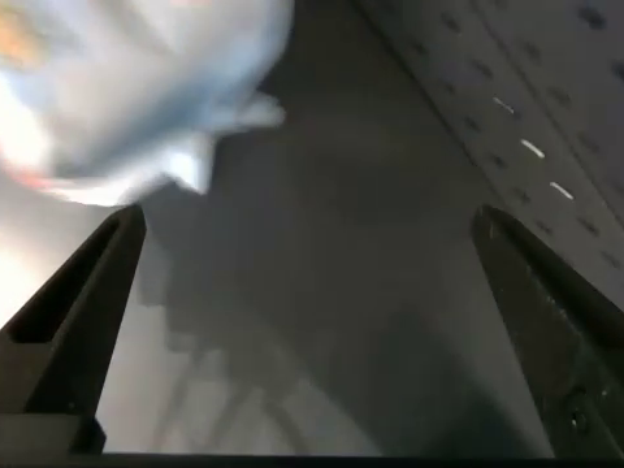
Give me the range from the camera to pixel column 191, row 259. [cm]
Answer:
18.1 cm
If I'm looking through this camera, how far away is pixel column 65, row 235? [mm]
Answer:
160 mm
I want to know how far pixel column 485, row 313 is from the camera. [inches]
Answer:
9.8 in
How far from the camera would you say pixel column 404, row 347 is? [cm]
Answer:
22.7 cm
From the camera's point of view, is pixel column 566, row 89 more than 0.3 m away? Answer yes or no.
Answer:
no
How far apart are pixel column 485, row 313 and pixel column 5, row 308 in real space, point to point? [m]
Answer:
0.233 m
